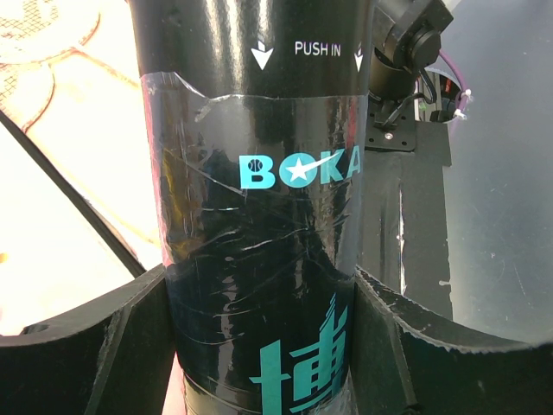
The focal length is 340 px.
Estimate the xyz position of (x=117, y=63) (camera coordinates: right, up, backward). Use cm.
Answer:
(-24.4, 21.8, -49.6)

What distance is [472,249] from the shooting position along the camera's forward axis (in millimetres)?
359

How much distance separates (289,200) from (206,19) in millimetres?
42

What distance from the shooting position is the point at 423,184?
39.5cm

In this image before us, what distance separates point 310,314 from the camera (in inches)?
3.57

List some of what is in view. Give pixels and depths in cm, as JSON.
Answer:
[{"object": "black tube", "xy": [258, 172], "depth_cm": 7.7}]

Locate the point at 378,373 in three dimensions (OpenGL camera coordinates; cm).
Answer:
(2.5, -4.3, -8.8)

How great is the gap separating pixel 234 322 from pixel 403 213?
329 millimetres

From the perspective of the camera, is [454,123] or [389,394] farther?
[454,123]

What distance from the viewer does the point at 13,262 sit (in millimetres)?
348

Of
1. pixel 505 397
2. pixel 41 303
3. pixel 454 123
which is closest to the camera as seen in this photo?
pixel 505 397

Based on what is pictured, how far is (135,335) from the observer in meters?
0.09

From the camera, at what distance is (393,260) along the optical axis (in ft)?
1.17

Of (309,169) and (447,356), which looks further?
(309,169)

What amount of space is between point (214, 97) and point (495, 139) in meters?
0.45

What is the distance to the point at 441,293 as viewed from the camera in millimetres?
340

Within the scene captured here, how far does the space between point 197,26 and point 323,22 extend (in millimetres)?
26

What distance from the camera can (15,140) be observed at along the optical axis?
40.6 centimetres
